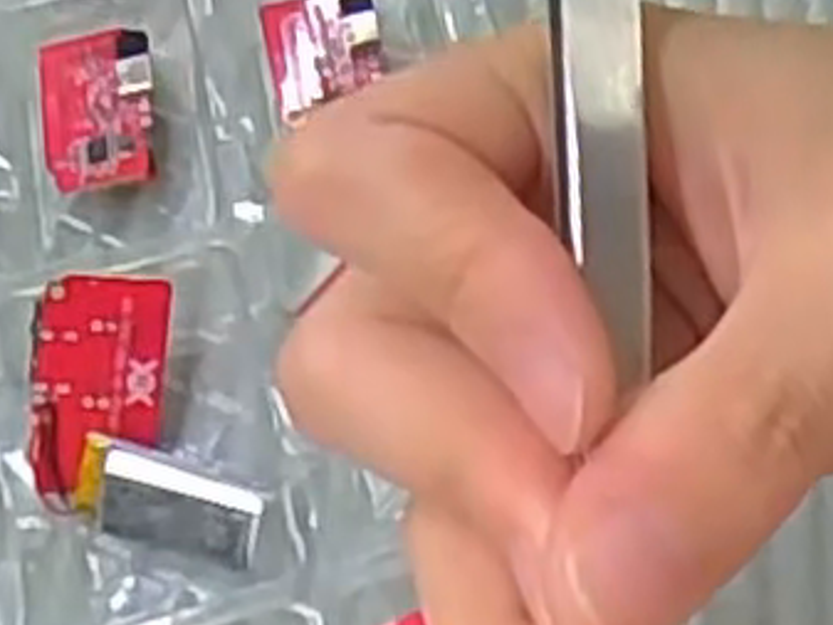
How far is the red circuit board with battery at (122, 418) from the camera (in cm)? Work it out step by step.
Endpoints: (73, 275), (199, 561)
True span ≈ 5.1 cm
Span in pixels = √((199 - 73)² + (561 - 275)²) = 313 px
Focal length ≈ 1610 px
Distance from the camera = focal length · true span / span in pixels = 1610 · 5.1 / 313 = 26.2 cm
